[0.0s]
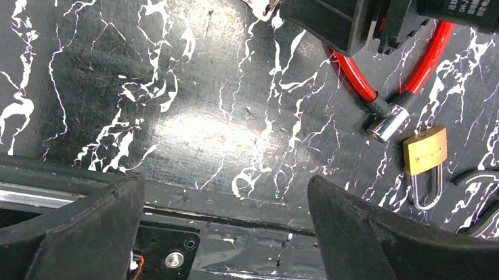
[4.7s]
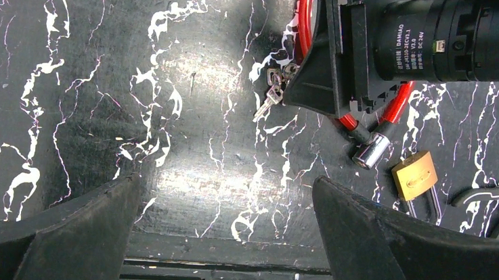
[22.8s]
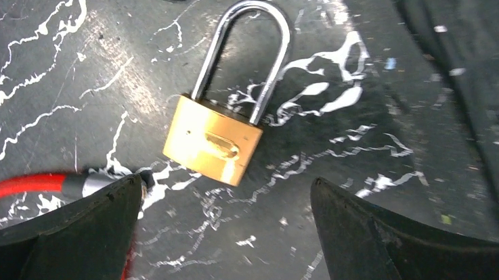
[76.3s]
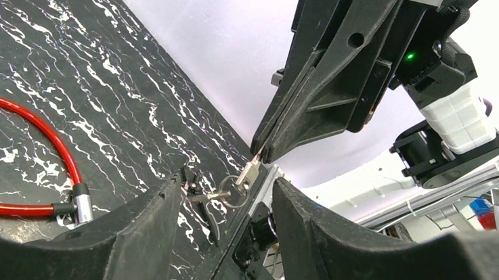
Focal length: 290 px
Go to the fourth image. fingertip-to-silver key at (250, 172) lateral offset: Right 13 mm
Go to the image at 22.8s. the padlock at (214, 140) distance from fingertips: 46 mm
